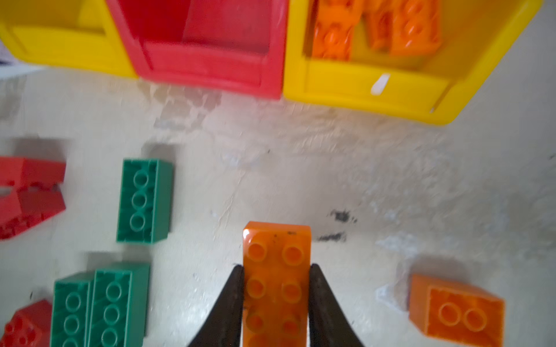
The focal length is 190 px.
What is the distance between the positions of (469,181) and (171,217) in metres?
0.255

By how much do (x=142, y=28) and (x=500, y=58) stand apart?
22.9cm

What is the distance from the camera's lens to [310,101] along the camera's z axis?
14.5 cm

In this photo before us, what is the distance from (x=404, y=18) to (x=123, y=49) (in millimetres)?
214

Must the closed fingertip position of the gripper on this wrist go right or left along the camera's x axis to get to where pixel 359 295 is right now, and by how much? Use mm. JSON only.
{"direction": "right", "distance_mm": 70}

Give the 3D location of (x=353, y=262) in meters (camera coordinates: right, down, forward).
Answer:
(0.065, 0.070, 0.160)

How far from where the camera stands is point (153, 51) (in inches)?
5.78

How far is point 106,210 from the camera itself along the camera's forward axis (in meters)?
0.184

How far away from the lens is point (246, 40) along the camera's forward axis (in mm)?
184

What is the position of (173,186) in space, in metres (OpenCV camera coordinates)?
(-0.093, 0.014, 0.180)

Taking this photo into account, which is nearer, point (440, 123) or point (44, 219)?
point (440, 123)

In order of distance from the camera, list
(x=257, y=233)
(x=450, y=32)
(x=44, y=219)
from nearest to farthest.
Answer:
(x=257, y=233) → (x=450, y=32) → (x=44, y=219)

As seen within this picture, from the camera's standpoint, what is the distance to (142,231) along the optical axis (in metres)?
0.163

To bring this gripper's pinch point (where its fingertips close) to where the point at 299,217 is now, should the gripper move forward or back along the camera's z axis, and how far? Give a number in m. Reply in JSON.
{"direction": "forward", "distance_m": 0.073}

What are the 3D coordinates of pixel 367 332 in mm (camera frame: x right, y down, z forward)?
(73, 120, 154)

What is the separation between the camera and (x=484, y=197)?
0.156m

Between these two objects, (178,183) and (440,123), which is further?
(178,183)

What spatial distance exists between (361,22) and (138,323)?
30.1 centimetres

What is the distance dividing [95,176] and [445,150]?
31.7 cm

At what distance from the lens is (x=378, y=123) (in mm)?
169

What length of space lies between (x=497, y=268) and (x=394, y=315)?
0.086m

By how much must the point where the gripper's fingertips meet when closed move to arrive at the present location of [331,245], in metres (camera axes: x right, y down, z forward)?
(0.048, 0.008, 0.069)

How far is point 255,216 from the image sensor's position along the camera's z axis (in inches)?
6.72

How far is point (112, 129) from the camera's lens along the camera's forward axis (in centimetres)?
19.2

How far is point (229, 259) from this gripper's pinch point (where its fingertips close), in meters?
0.087

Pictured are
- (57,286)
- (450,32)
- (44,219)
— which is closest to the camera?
(450,32)
